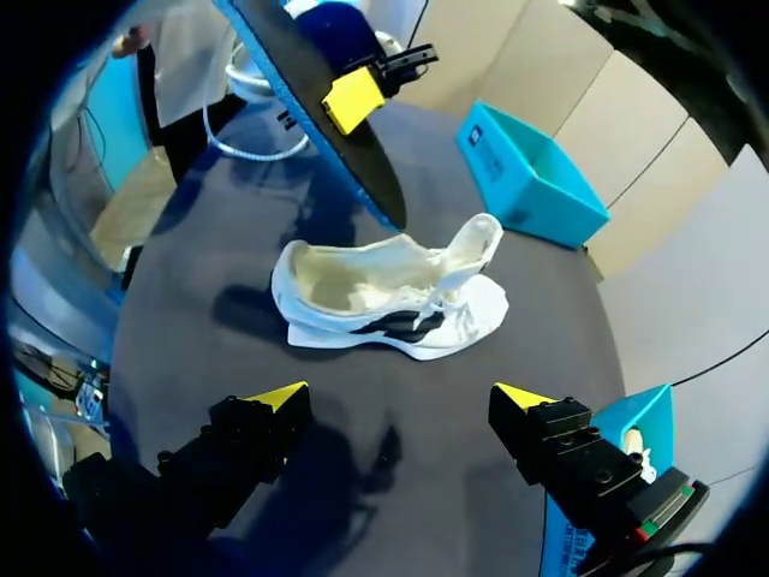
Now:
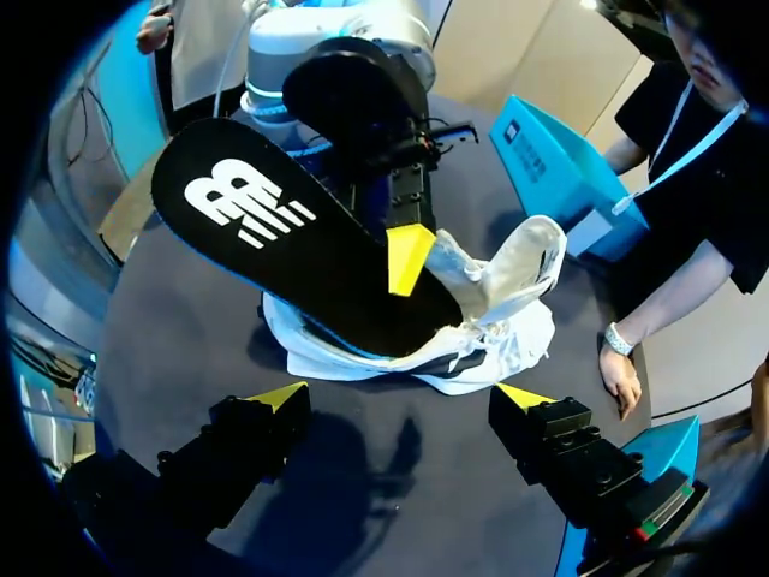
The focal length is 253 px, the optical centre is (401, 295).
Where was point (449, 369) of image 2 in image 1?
[414, 328]
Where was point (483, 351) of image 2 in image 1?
[441, 315]
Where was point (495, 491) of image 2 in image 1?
[471, 445]
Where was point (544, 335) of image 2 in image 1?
[499, 308]
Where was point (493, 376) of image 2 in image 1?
[454, 341]
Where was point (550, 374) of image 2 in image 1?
[517, 347]
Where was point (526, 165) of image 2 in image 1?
[488, 166]
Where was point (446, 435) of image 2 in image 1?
[421, 394]
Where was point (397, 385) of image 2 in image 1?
[378, 352]
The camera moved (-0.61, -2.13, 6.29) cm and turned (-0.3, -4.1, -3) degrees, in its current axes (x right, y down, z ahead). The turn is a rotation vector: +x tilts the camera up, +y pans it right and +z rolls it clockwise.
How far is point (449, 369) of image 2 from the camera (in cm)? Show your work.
Match in image 1: (414, 328)
Lens distortion: small
Without the rotation = (414, 328) rotated by (0.3, 4.1, 3) degrees = (431, 328)
Disparity in y = 328 - 369 = -41 px
Pixels from centre = 328 - 295 = 33 px
Depth = (focal length × move down - pixels from centre × move ahead) / disparity = (253 × (-2.13) - 33 × 6.29) / (-41) = (-538.89 - 207.57) / (-41) = -746.46 / (-41) = 18.2 cm
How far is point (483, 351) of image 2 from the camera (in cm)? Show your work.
Match in image 1: (441, 315)
Lens distortion: small
Without the rotation = (441, 315) rotated by (0.3, 4.1, 3) degrees = (459, 317)
Disparity in y = 317 - 351 = -34 px
Pixels from centre = 317 - 295 = 22 px
Depth = (focal length × move down - pixels from centre × move ahead) / disparity = (253 × (-2.13) - 22 × 6.29) / (-34) = (-538.89 - 138.38) / (-34) = -677.27 / (-34) = 19.9 cm
